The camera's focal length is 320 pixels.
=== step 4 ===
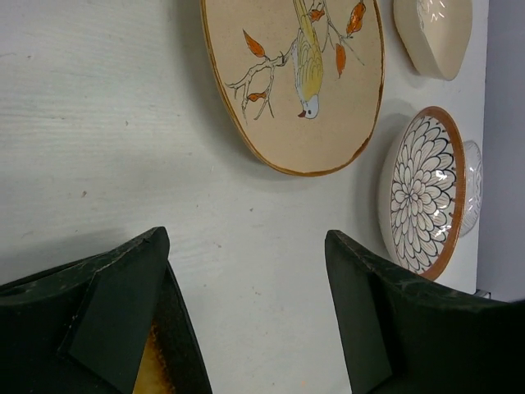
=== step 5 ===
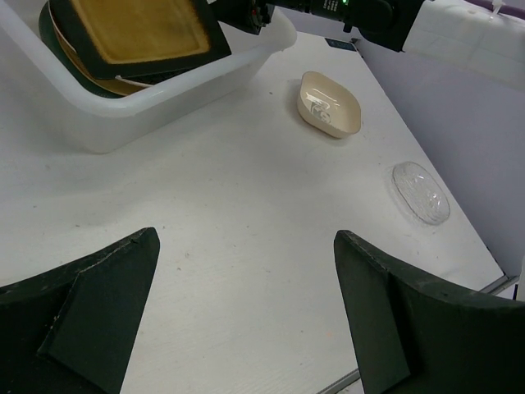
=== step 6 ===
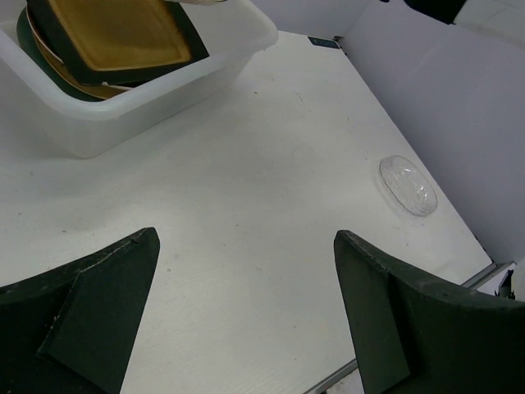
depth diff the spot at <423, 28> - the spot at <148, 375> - 18 in
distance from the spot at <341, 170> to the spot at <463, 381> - 23 in
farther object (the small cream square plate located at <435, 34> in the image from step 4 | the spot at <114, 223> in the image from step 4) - The small cream square plate located at <435, 34> in the image from step 4
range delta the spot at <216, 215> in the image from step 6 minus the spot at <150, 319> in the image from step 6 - 4 in
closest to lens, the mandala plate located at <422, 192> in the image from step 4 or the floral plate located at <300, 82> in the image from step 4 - The floral plate
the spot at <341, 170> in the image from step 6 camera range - 24 in
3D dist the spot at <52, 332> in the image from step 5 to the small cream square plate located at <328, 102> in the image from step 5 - 27 in
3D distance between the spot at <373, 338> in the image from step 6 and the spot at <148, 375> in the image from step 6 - 11 in
